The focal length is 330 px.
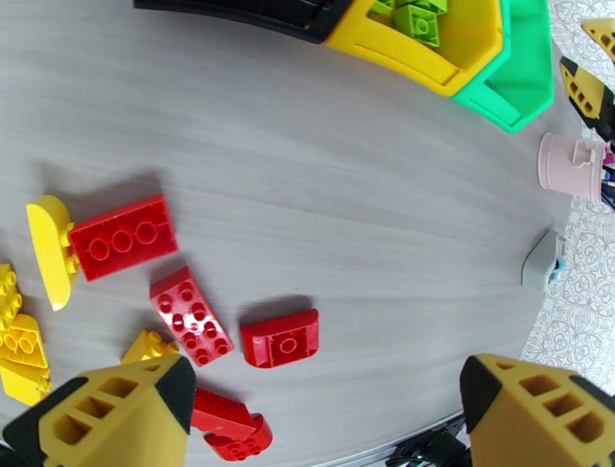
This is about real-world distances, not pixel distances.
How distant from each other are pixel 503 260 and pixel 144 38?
477mm

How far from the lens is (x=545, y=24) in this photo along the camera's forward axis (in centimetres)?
22.5

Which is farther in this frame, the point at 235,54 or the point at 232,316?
the point at 232,316

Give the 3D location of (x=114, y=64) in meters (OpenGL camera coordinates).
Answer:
(-0.123, 0.097, -0.144)

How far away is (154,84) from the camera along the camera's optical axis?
0.160 meters

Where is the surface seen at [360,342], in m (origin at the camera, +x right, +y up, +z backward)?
(0.040, -0.111, -0.294)

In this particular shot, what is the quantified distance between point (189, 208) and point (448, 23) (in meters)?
0.253

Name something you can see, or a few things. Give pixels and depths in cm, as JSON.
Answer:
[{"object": "pink cup", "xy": [571, 162], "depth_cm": 34.0}, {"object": "black bin", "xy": [254, 14], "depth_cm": 14.8}, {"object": "yellow bin", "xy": [400, 57], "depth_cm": 19.3}]

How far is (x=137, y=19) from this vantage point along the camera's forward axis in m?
0.141

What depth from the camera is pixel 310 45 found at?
20.2 centimetres

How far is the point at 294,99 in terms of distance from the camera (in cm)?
20.7

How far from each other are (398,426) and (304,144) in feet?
1.314

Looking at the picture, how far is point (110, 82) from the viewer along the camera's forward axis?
0.146m

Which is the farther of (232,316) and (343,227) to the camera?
(343,227)

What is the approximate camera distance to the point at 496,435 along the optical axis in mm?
63

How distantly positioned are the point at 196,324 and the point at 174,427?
12.2 centimetres

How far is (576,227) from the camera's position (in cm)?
55.5

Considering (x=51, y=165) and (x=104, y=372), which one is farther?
(x=51, y=165)
